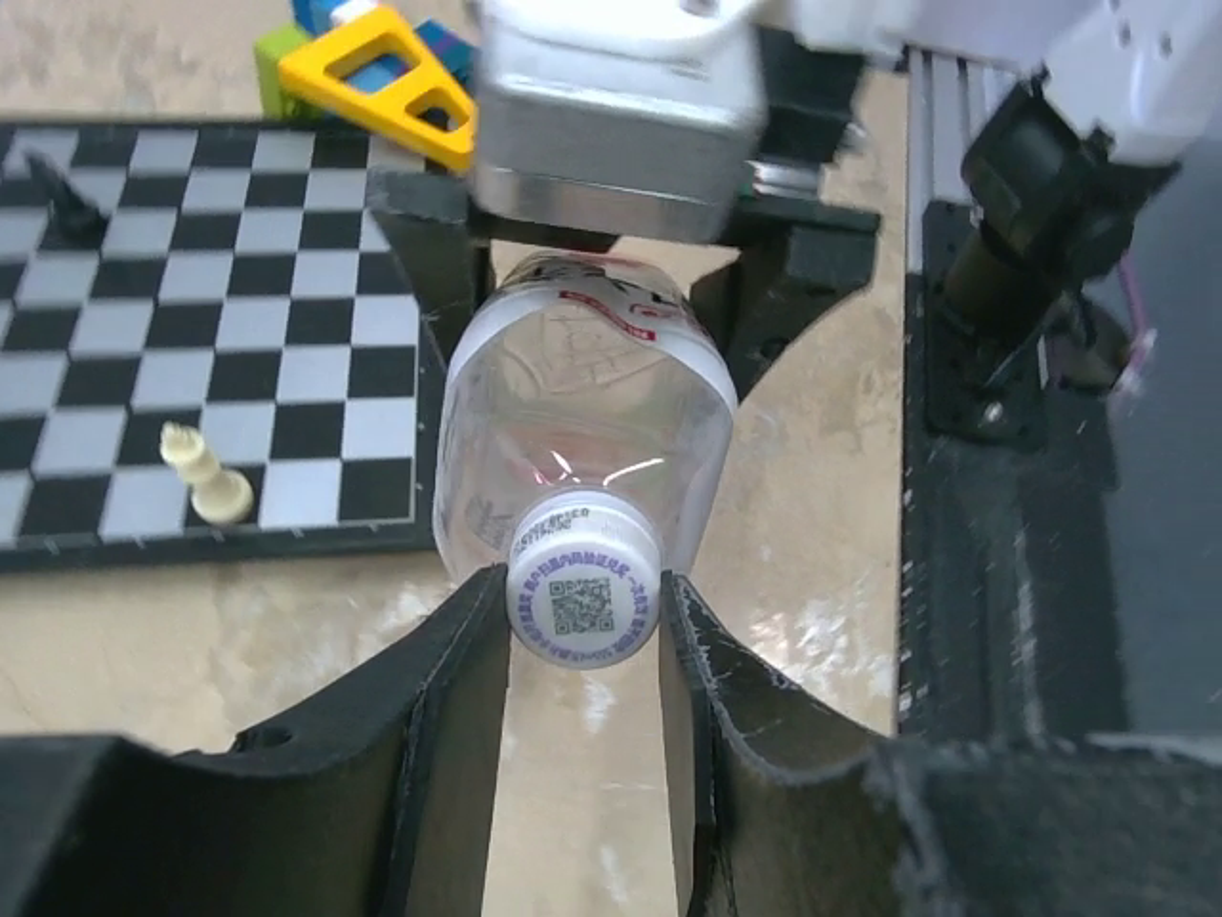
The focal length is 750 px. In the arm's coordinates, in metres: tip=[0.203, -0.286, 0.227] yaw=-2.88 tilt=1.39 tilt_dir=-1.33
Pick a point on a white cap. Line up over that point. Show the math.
White cap: at (583, 583)
Going straight down, the gripper lands at: (582, 587)
Error right in the picture ≈ -0.001 m
Error up in the picture ≈ -0.005 m
Picture right, in the arm's axes = (cos(yaw), sin(yaw)) = (cos(-2.88), sin(-2.88)) = (-0.966, -0.259)
Picture up, in the arm's axes = (-sin(yaw), cos(yaw)) = (0.259, -0.966)
Move = error right * picture right + error up * picture up = -0.001 * (-0.966, -0.259) + (-0.005) * (0.259, -0.966) = (0.000, 0.005) m
Target = tip + move = (0.203, -0.286) + (0.000, 0.005) = (0.203, -0.281) m
Length of the move = sqrt(0.000^2 + 0.005^2) = 0.005 m
Lined up to begin with (within 0.02 m)? 0.005 < 0.02, so yes
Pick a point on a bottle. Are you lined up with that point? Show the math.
Bottle: at (592, 402)
Going straight down, the gripper lands at: (582, 587)
Error right in the picture ≈ 0.001 m
Error up in the picture ≈ 0.045 m
Picture right, in the arm's axes = (cos(yaw), sin(yaw)) = (cos(-2.88), sin(-2.88)) = (-0.966, -0.259)
Picture up, in the arm's axes = (-sin(yaw), cos(yaw)) = (0.259, -0.966)
Move = error right * picture right + error up * picture up = 0.001 * (-0.966, -0.259) + 0.045 * (0.259, -0.966) = (0.011, -0.044) m
Target = tip + move = (0.203, -0.286) + (0.011, -0.044) = (0.214, -0.330) m
Length of the move = sqrt(0.011^2 + (-0.044)^2) = 0.045 m
Lined up (within 0.02 m)? 0.045 >= 0.02, so no
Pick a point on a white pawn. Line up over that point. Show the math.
White pawn: at (222, 497)
Going straight down, the gripper lands at: (582, 587)
Error right in the picture ≈ -0.158 m
Error up in the picture ≈ 0.107 m
Picture right, in the arm's axes = (cos(yaw), sin(yaw)) = (cos(-2.88), sin(-2.88)) = (-0.966, -0.259)
Picture up, in the arm's axes = (-sin(yaw), cos(yaw)) = (0.259, -0.966)
Move = error right * picture right + error up * picture up = -0.158 * (-0.966, -0.259) + 0.107 * (0.259, -0.966) = (0.180, -0.062) m
Target = tip + move = (0.203, -0.286) + (0.180, -0.062) = (0.383, -0.348) m
Length of the move = sqrt(0.180^2 + (-0.062)^2) = 0.190 m
Lined up to begin with (within 0.02 m)? 0.190 >= 0.02, so no
